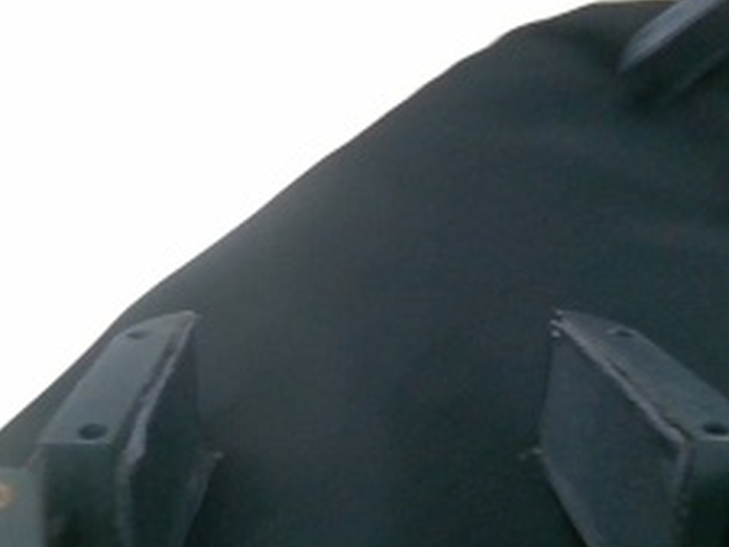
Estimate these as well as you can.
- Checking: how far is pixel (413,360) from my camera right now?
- 18.1 cm
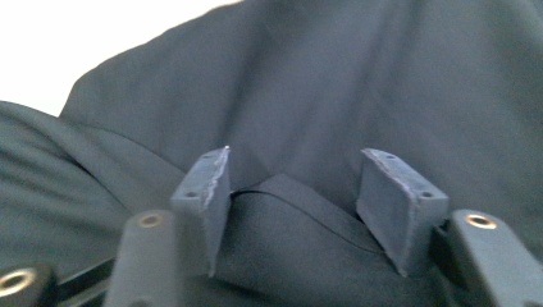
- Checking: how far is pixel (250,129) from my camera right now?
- 16.1 cm
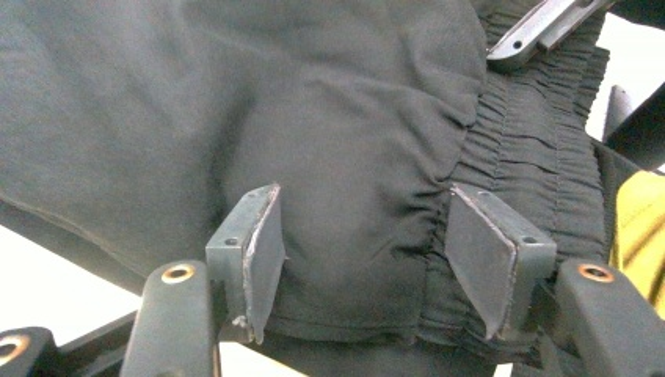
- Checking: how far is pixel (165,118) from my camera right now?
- 10.7 cm
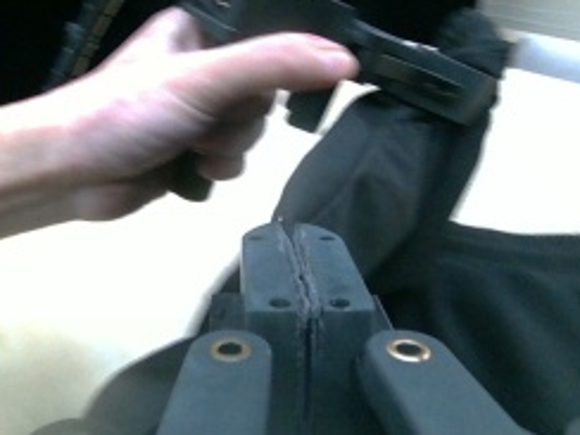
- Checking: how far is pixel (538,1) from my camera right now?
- 150.5 cm
